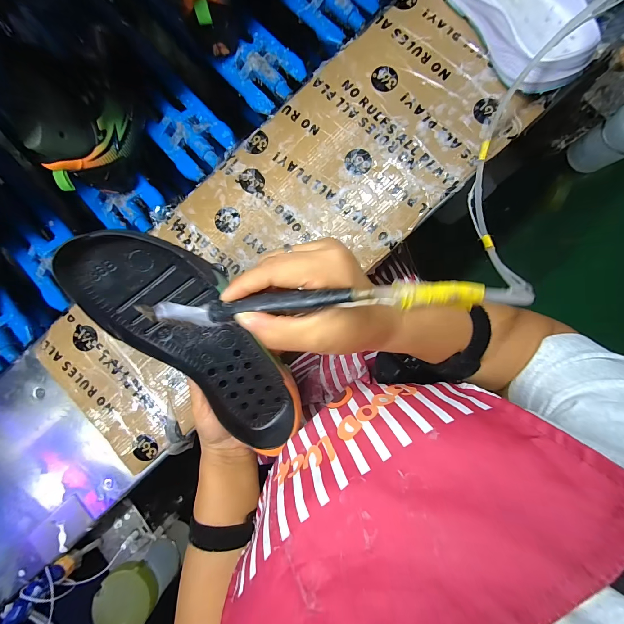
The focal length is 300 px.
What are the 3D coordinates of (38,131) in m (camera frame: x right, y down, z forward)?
(-0.294, -0.194, 0.312)

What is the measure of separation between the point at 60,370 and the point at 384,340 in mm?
435

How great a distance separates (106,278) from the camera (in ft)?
0.829

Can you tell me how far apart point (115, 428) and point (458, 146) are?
0.566m

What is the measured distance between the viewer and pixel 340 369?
364 mm

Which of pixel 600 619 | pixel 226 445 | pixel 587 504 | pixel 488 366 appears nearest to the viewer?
pixel 600 619

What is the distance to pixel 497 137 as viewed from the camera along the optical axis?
0.362 m

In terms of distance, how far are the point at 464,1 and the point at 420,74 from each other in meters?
0.091

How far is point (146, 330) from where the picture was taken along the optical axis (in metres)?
0.274

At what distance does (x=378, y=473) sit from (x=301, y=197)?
315 millimetres

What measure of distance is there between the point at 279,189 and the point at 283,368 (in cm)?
23.0

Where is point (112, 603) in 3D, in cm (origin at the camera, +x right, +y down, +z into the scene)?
(-25.4, 37.0, 38.9)

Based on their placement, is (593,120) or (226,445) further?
(593,120)

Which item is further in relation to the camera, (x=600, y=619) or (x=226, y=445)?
(x=226, y=445)

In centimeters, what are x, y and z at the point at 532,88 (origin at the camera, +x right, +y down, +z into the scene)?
(25.6, -26.0, 33.7)

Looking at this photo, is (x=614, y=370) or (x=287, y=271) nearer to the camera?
(x=287, y=271)

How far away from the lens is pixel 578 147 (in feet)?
1.648

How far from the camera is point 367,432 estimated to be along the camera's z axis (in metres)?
0.219

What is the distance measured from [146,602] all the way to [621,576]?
0.504 metres

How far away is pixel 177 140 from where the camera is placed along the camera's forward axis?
0.433m

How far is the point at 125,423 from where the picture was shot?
1.275 feet

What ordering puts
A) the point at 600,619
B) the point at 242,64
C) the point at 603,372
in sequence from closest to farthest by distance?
1. the point at 600,619
2. the point at 603,372
3. the point at 242,64

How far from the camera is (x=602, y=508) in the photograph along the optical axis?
0.144 metres
